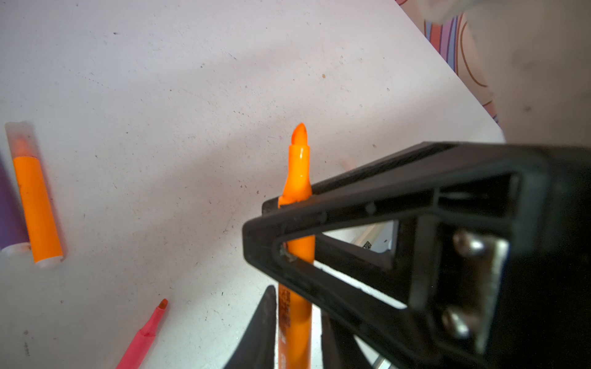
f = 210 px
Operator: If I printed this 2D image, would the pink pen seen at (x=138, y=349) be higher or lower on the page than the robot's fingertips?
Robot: lower
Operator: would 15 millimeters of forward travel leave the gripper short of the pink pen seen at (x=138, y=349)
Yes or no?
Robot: yes
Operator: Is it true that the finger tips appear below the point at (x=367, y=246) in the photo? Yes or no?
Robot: yes
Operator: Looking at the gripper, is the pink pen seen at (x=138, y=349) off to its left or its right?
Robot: left
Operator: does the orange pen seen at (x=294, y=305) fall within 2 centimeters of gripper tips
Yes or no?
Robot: yes
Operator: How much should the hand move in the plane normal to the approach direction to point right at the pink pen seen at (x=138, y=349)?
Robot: 130 millimeters to the left, 105 millimeters down
